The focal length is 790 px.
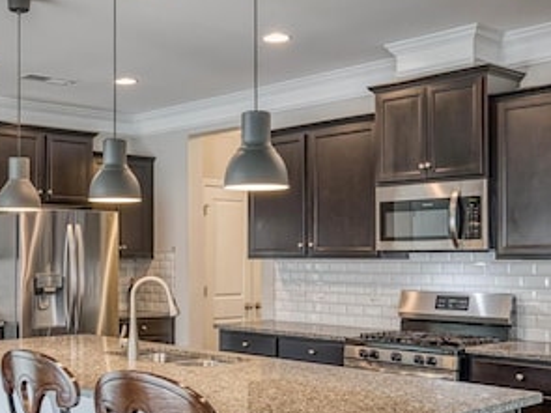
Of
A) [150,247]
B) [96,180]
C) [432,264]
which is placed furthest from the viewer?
[150,247]

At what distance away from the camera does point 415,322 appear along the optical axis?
5.24 m

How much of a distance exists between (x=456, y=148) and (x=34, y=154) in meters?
3.26

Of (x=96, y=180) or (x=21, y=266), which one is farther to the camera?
(x=21, y=266)

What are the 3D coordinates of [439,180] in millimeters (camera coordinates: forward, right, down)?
(4775, 945, -145)

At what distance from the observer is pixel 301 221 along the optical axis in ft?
18.5

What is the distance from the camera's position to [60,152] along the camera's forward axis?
6.30m

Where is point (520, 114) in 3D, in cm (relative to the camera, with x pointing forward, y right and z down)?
(454, 132, -49)

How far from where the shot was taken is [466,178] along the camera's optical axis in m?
4.67

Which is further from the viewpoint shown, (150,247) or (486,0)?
(150,247)

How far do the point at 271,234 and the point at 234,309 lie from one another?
7.07 feet

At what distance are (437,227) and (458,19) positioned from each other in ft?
3.82

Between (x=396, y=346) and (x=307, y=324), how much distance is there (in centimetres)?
134

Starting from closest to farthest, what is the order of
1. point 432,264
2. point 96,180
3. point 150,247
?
point 96,180, point 432,264, point 150,247

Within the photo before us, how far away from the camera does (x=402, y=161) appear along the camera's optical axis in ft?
16.2

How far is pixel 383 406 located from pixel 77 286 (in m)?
3.84

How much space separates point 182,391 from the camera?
2.04 metres

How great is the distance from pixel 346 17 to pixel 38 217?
269cm

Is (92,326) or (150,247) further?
(150,247)

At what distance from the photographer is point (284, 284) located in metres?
6.19

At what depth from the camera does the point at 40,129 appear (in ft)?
20.3

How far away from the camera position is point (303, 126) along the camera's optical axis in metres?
5.64

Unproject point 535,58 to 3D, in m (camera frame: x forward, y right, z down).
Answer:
(4.82, 1.47, -0.84)
